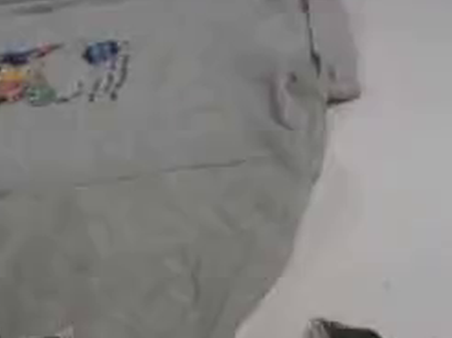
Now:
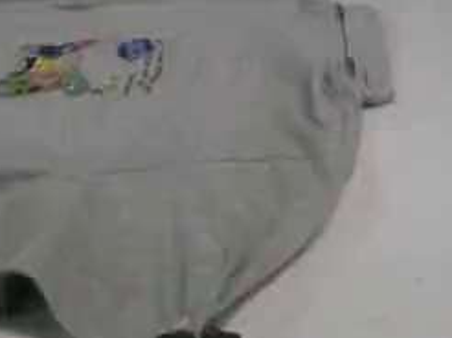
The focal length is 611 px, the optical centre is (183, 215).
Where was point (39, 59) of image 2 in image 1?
[3, 69]
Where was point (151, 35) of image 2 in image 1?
[116, 37]
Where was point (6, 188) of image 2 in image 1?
out of view
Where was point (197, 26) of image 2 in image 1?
[162, 26]
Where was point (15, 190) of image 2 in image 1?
out of view
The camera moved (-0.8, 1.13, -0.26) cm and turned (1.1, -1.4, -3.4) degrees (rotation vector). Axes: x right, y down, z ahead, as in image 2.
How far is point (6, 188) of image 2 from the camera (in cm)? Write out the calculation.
Same point in image 1: out of view, so can't triangulate
Estimated depth ≈ 32.5 cm
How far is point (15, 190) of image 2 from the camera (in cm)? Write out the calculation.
Same point in image 1: out of view, so can't triangulate
Estimated depth ≈ 32.3 cm
